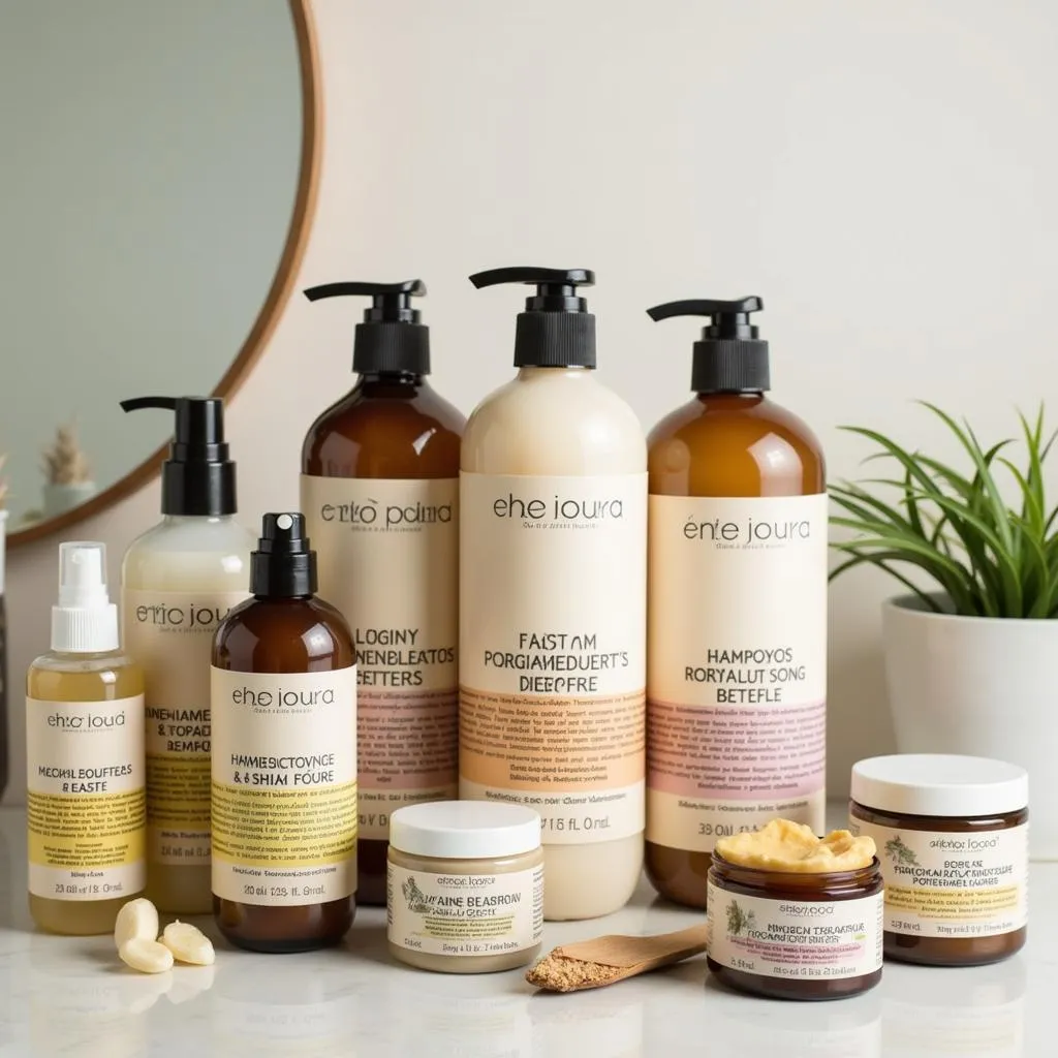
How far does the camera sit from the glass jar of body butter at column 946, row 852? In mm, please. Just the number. 815
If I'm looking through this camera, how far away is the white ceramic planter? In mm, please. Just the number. 932
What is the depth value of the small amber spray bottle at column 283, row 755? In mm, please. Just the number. 823
